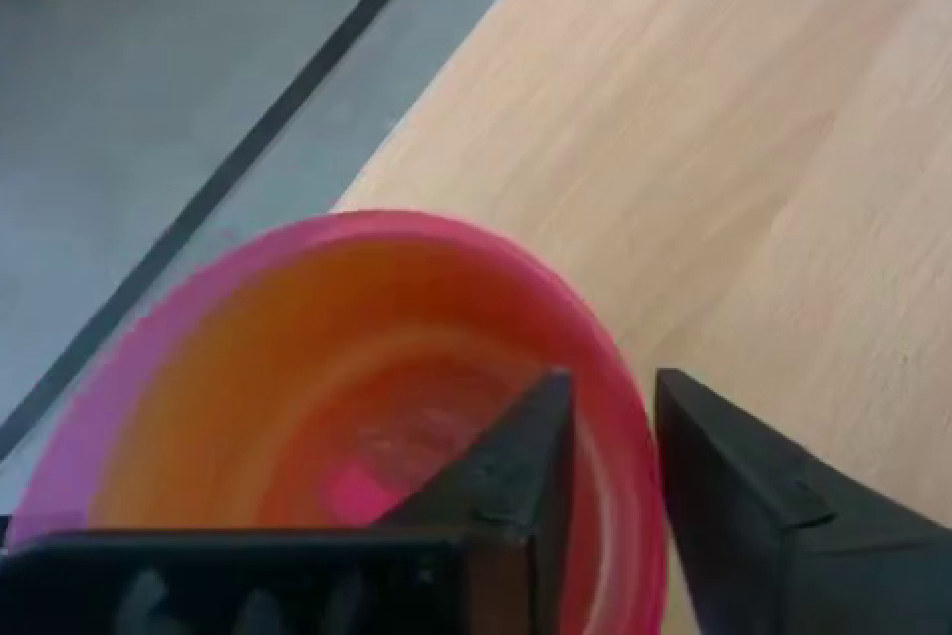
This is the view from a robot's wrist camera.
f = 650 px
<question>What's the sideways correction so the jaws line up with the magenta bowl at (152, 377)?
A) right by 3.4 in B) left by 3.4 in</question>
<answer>B</answer>
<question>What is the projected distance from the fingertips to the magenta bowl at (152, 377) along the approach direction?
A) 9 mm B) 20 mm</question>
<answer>A</answer>
